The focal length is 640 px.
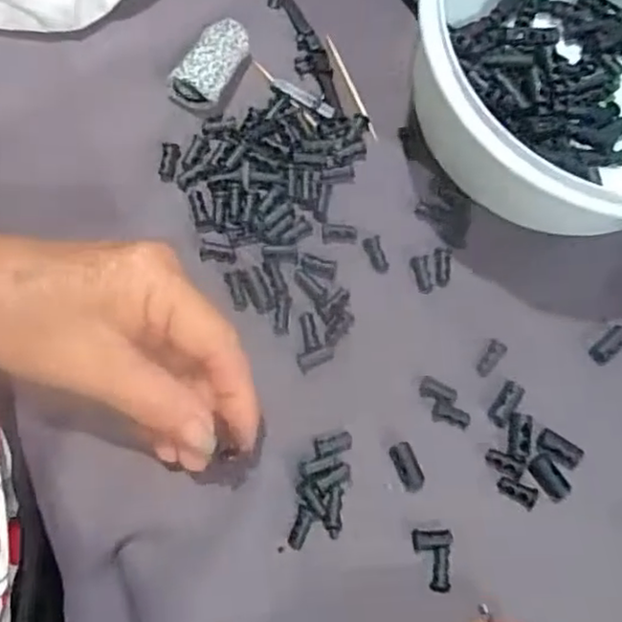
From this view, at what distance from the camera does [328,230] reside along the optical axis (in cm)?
30.4

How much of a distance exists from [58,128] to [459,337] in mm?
214

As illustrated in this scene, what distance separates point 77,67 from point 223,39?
7.4 cm

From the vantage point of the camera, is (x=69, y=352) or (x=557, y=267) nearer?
(x=69, y=352)

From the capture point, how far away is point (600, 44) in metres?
0.318

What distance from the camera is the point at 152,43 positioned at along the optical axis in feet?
1.020

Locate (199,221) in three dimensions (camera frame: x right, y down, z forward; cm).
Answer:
(-5.3, -4.3, 29.8)

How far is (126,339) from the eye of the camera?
236 mm

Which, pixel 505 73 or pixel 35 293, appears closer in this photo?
pixel 35 293

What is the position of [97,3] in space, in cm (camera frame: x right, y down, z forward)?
(-10.5, -15.1, 30.0)

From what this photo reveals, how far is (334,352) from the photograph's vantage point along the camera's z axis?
29.5cm

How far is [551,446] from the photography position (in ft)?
0.962

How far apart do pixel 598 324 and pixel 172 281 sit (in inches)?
7.93

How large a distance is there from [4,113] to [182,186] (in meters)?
0.095

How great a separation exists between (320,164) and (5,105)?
157 mm

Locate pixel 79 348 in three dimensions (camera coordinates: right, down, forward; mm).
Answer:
(-83, 13, 229)

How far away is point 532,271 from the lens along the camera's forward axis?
1.007 feet

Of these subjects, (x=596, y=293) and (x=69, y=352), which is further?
(x=596, y=293)

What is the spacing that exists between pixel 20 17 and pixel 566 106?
26.9cm

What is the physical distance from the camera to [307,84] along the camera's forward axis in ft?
1.030

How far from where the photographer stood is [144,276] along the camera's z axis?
0.229 meters
